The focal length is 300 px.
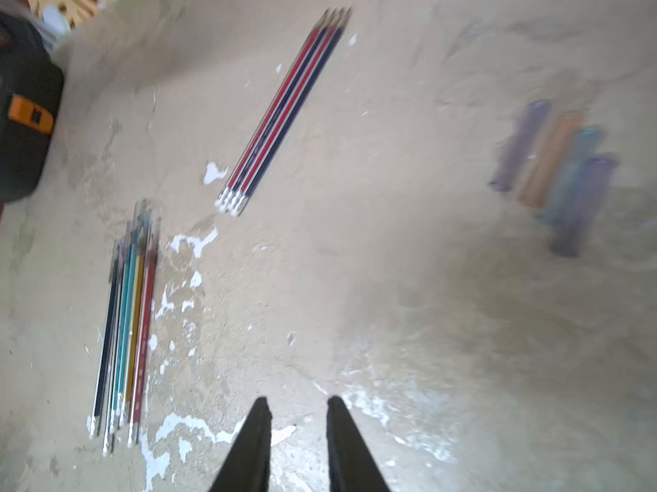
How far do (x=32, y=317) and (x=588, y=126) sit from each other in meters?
0.612

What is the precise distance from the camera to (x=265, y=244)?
238mm

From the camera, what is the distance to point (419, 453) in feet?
0.555

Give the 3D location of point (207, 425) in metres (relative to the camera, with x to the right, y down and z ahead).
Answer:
(-0.097, 0.132, 0.226)

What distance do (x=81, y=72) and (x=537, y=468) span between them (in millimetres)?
728

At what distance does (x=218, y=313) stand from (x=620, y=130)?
27.3 cm

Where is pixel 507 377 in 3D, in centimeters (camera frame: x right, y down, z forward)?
(8.9, 6.2, 16.2)

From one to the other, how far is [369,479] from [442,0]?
269 mm

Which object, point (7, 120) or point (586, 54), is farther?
point (7, 120)

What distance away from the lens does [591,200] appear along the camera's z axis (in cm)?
16.3

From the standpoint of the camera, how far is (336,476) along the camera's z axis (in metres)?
0.079

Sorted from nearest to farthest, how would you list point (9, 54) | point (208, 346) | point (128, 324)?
point (9, 54)
point (208, 346)
point (128, 324)

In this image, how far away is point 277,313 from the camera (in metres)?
0.221

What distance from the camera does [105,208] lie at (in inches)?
13.85

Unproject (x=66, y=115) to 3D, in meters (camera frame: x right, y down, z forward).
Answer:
(-0.455, -0.210, 0.464)

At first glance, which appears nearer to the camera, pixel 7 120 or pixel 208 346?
pixel 208 346

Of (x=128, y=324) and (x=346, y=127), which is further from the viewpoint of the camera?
(x=128, y=324)

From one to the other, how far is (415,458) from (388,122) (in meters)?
0.196

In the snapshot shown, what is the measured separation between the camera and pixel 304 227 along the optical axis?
22.7 cm

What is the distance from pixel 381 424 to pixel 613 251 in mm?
142

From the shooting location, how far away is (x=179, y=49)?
0.353 meters

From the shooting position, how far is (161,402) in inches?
9.81

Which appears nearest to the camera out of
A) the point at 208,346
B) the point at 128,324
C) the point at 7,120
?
the point at 208,346
